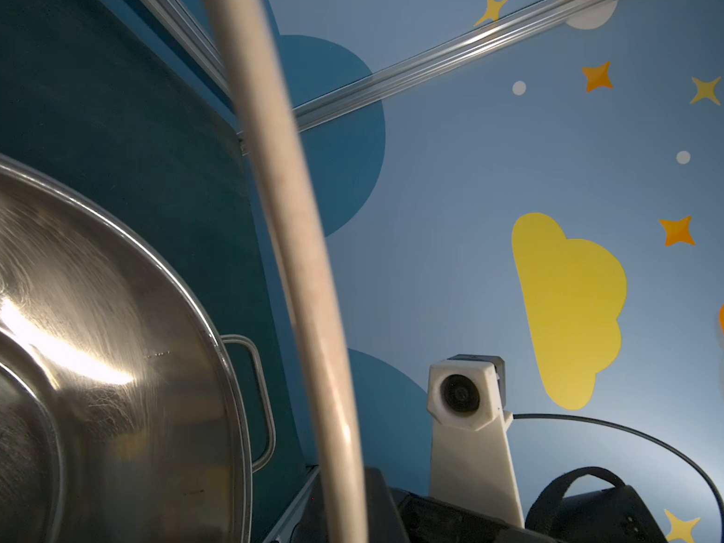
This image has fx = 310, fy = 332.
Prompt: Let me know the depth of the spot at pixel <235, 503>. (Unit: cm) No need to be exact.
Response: 20

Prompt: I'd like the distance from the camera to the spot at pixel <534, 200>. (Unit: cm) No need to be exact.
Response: 59

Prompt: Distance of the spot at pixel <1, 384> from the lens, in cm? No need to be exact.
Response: 21

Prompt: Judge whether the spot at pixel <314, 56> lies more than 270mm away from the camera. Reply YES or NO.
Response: YES

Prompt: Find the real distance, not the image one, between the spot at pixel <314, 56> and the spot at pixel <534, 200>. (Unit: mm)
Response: 503

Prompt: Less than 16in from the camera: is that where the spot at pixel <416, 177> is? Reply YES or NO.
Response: NO

